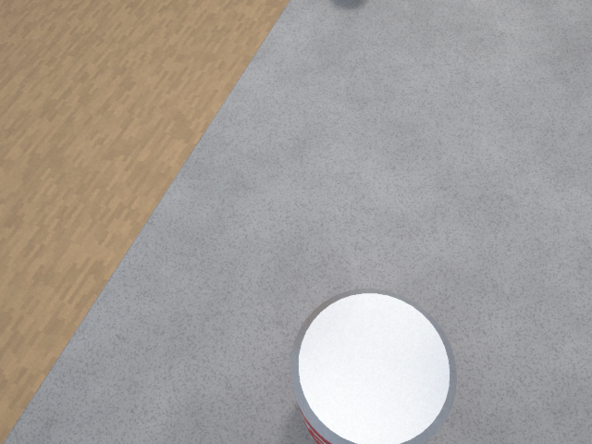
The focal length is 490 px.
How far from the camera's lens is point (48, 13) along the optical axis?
1.617m

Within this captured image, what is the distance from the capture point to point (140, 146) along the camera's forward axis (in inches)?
52.26

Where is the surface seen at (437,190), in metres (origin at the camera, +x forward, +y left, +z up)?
(0.382, -0.111, 0.025)

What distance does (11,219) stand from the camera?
1238 mm

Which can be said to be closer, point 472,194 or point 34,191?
point 472,194

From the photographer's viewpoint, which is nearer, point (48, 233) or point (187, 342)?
point (187, 342)

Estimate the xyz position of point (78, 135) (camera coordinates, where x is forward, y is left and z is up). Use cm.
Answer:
(135.9, 61.0, 24.2)

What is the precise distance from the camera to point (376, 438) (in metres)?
0.200

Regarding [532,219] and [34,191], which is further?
[34,191]

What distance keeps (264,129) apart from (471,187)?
178 mm

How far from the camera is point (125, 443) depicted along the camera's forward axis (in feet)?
1.006

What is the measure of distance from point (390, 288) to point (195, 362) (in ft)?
0.475

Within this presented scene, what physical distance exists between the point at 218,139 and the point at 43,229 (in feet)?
3.230

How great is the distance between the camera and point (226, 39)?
1510 millimetres

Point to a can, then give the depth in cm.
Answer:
(372,370), 21.3 cm

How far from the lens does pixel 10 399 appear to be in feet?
3.362

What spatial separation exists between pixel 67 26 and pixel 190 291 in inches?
61.36

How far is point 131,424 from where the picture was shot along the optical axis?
0.312 meters
